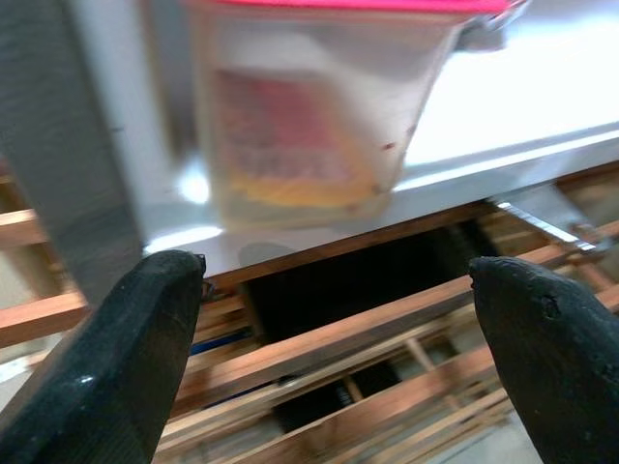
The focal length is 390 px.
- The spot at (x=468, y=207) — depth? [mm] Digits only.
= 197
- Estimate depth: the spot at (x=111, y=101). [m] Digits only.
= 0.083
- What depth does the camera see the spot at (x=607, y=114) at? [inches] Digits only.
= 8.2
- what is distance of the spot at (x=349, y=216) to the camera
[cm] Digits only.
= 14.4
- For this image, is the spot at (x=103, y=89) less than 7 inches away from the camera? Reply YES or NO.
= YES
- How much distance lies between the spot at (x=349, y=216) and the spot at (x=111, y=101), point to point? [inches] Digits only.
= 3.4
